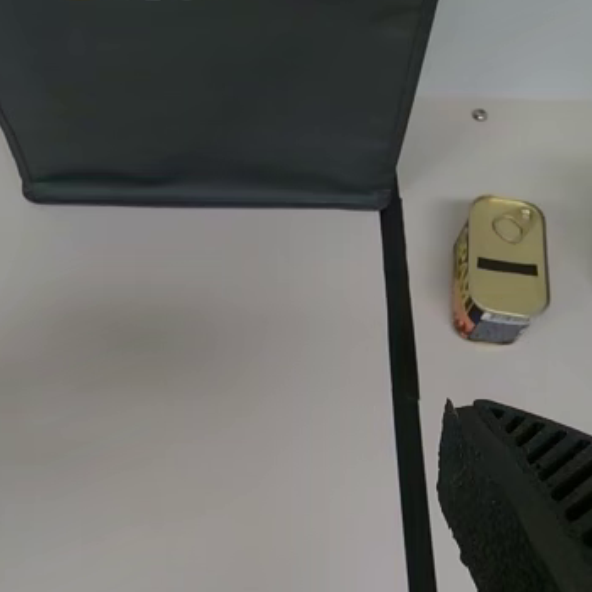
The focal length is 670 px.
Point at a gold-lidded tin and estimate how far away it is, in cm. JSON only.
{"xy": [501, 251], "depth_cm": 46.7}
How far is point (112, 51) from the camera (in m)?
0.41
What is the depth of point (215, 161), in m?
0.50
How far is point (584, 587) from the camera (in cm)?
7.2
